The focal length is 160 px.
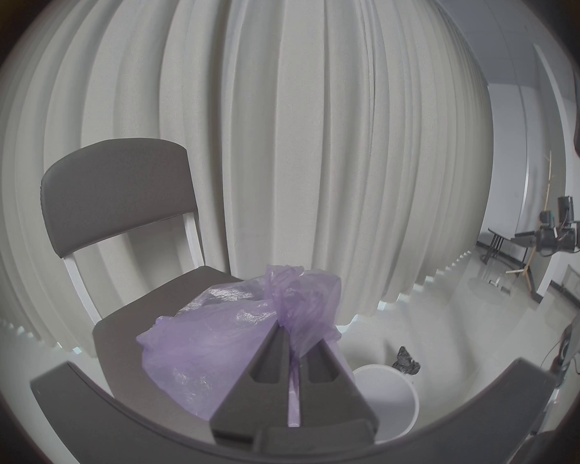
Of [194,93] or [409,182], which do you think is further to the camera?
[409,182]

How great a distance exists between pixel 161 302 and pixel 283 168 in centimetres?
47.4

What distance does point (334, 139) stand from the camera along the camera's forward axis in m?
0.455

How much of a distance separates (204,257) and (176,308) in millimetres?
208

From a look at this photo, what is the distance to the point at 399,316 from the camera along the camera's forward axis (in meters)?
0.795

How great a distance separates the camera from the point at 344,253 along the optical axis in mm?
548

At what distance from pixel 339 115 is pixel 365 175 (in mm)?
200

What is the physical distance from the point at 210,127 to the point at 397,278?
1.070 m

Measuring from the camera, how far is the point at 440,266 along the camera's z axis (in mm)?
1115

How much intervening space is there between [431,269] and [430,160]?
92.4 cm

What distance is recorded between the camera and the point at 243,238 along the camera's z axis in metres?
0.442

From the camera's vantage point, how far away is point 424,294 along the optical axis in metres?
0.952

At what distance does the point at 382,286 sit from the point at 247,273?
63.8 centimetres

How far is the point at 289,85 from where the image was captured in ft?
1.234

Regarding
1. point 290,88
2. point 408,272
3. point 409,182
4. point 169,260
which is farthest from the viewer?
point 408,272

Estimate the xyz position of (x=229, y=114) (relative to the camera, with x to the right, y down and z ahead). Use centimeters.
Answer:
(-14.0, -27.1, 31.8)

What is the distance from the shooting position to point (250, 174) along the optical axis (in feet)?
1.337

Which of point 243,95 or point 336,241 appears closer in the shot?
point 243,95

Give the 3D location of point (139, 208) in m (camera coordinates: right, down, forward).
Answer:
(-0.346, -0.054, 0.293)

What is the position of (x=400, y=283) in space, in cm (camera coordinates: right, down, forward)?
(63.9, 29.5, 81.5)

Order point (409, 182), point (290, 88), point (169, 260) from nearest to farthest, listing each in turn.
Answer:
point (290, 88) → point (169, 260) → point (409, 182)

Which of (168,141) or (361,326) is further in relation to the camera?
(361,326)

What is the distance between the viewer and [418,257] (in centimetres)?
82.3
